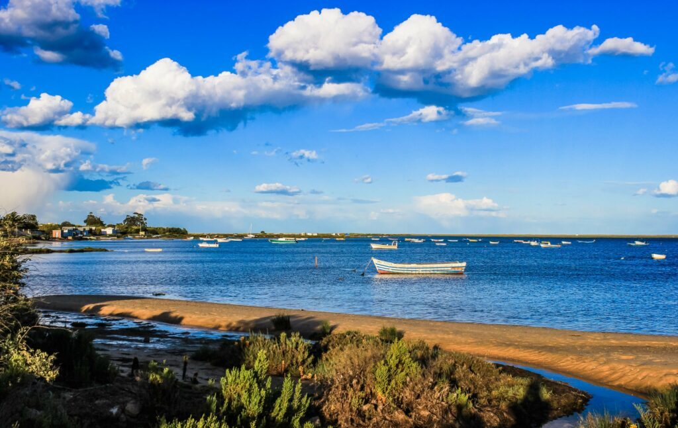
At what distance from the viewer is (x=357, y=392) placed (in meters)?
9.30

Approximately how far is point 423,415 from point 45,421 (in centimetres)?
584

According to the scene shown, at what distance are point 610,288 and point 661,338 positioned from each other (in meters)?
25.3

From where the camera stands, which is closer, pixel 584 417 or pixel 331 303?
pixel 584 417

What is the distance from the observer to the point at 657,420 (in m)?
8.91

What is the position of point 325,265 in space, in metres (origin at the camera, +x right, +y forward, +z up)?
(-2.02, 78.19, -7.70)

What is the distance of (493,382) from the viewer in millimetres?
11352

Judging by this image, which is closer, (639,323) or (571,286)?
(639,323)

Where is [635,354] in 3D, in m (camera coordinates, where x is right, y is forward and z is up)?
(9.78, 17.28, -4.63)

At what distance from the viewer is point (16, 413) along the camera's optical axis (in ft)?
20.7

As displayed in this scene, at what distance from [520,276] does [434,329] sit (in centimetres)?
3855

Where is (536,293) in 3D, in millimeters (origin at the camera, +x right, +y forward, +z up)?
(15226, 40406, -6121)

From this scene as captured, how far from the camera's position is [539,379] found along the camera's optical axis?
13.6 meters

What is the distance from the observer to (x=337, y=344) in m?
15.1

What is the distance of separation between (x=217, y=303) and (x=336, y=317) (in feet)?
35.4

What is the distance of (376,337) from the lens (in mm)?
14453

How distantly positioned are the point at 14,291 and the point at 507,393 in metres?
9.96

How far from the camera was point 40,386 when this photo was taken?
8.06 metres

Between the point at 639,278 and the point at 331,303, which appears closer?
the point at 331,303

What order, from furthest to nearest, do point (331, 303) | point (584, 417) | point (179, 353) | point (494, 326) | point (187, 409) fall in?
point (331, 303)
point (494, 326)
point (179, 353)
point (584, 417)
point (187, 409)

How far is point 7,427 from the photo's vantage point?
6.00 metres

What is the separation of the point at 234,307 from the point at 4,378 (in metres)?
22.6

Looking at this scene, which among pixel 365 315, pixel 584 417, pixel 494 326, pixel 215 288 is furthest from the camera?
pixel 215 288
